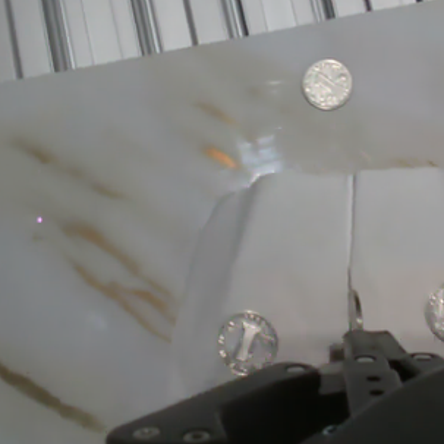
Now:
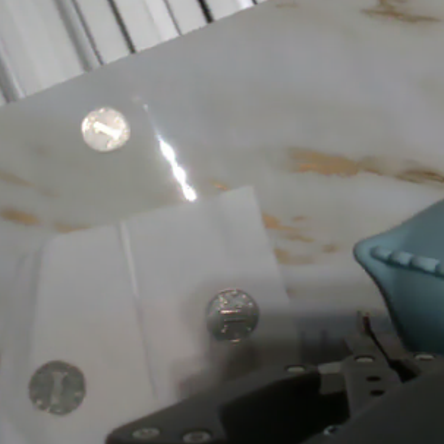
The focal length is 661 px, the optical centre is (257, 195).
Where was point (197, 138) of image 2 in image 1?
[423, 113]
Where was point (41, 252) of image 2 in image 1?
[257, 190]
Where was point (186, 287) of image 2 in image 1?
[409, 263]
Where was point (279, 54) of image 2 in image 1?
out of view
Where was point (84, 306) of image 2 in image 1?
[292, 258]
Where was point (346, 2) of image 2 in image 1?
out of view
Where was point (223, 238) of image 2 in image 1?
out of view
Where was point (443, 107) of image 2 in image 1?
out of view
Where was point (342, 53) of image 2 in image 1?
out of view
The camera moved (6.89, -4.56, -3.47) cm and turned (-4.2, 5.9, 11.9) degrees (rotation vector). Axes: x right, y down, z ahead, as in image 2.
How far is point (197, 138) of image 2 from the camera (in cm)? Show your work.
Match in image 1: (423, 113)
Lens distortion: small
Without the rotation = (423, 113) rotated by (4.2, -5.9, -11.9) degrees = (329, 40)
Disparity in x = 329 - 197 = 132 px
Pixels from centre = 329 - 257 = 72 px
Depth = (focal length · move right - pixels from centre · move ahead) / disparity = (661 · 6.89 - 72 · (-3.47)) / 132 = (4554.29 - (-249.84)) / 132 = 4804.13 / 132 = 36.4 cm
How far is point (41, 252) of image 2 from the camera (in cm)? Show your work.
Match in image 1: (257, 190)
Lens distortion: small
Without the rotation = (257, 190) rotated by (4.2, -5.9, -11.9) degrees = (183, 149)
Disparity in x = 183 - 41 = 142 px
Pixels from centre = 183 - 257 = -74 px
Depth = (focal length · move right - pixels from centre · move ahead) / disparity = (661 · 6.89 - (-74) · (-3.47)) / 142 = (4554.29 - 256.78) / 142 = 4297.51 / 142 = 30.3 cm
